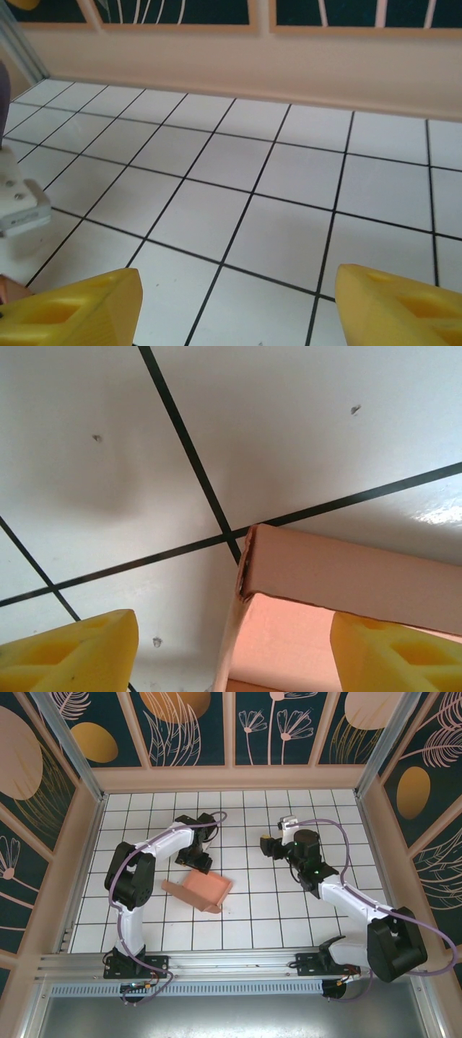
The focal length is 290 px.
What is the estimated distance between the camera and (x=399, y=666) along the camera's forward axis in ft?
0.20

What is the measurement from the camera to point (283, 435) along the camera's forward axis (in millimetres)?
100

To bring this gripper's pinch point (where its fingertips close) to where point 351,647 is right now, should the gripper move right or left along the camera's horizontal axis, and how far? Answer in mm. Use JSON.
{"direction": "right", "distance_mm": 33}

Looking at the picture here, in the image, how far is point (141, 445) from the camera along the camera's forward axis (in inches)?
4.26

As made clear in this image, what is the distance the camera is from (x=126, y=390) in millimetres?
100

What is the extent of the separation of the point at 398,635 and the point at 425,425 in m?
0.07

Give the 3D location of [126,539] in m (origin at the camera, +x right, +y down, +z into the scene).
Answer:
(-0.047, 0.009, 0.128)

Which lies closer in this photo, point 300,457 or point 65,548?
point 300,457

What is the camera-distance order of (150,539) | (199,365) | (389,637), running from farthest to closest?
(150,539) > (199,365) > (389,637)

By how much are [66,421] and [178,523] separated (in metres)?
0.06

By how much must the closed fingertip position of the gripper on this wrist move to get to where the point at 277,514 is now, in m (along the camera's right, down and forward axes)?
(0.017, -0.037, 0.020)

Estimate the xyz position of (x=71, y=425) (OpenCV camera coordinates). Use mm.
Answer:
(-60, -37, 108)

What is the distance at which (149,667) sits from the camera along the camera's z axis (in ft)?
0.55

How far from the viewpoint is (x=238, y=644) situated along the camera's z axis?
147 mm

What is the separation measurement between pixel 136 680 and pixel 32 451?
0.14 m

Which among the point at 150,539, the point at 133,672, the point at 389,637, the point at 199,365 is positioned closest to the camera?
the point at 389,637

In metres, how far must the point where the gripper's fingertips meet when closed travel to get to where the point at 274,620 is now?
0.05

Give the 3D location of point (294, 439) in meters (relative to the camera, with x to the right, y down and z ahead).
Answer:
(0.023, -0.029, 0.100)

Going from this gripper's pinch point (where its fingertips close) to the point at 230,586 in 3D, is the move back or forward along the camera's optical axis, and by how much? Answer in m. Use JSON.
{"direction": "forward", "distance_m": 0.039}

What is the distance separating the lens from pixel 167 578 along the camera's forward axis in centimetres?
13.5

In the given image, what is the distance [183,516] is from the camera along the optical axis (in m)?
0.12

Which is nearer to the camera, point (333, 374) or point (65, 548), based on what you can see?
point (333, 374)

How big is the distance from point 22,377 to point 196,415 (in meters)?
0.07

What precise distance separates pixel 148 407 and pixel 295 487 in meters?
0.06

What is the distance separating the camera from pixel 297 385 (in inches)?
3.66

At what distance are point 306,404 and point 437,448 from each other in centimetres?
4.7

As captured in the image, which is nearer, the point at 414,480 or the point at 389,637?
the point at 389,637
